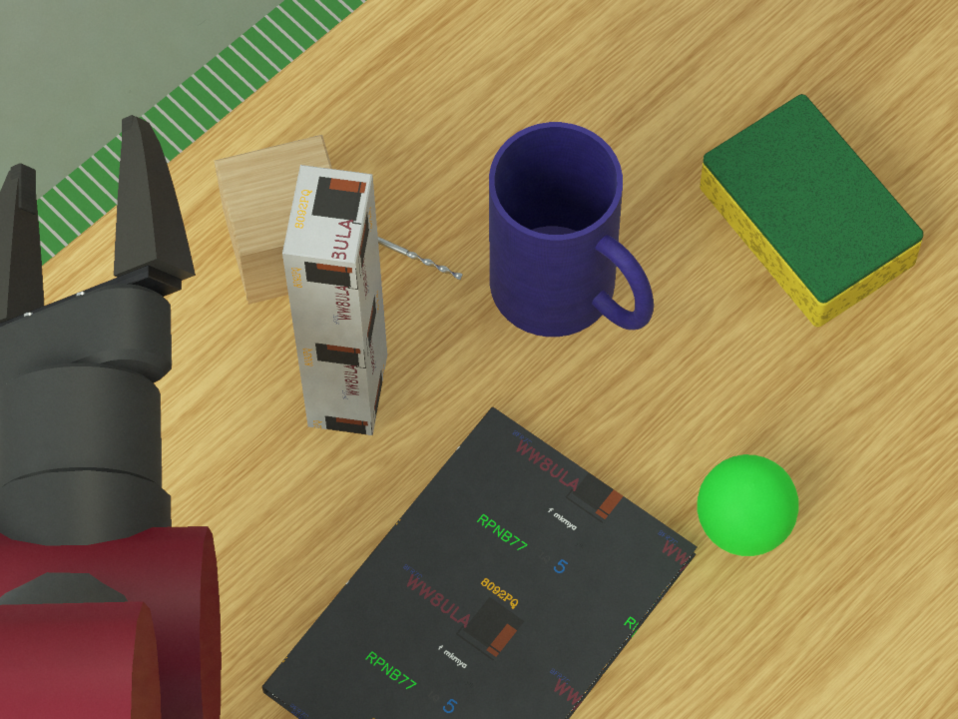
The mug @ (560, 200) has a depth from the camera of 1.59 meters.
The distance separating the ball @ (747, 505) and the point at (522, 451) is roughly 0.13 meters.
The estimated distance from the mug @ (560, 200) to the point at (851, 435) is 0.20 meters.
The book @ (487, 593) and the point at (869, 171) are 0.31 meters apart.
